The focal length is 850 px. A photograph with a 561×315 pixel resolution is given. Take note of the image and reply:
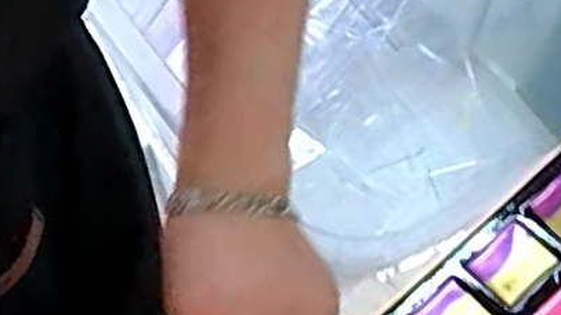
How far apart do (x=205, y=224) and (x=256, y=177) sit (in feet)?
0.132

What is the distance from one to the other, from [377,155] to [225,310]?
0.725 meters

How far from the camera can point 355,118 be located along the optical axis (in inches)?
41.78

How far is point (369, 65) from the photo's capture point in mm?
1068

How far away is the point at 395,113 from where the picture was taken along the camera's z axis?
104.9 cm

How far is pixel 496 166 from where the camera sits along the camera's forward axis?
3.324ft

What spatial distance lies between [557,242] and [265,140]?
0.599ft

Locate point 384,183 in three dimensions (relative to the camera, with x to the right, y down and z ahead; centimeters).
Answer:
(12.8, 3.2, 104.0)

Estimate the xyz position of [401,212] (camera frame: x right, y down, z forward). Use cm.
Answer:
(14.7, 6.7, 103.1)

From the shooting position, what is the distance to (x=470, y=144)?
3.381 ft

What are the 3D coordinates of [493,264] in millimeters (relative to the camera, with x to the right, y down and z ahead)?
(118, 59, 466)

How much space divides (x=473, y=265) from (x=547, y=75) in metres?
0.619

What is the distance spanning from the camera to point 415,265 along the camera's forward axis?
1.613 ft

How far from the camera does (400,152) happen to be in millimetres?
1040

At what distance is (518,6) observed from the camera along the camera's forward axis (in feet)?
3.390

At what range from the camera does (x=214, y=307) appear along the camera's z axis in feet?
1.117
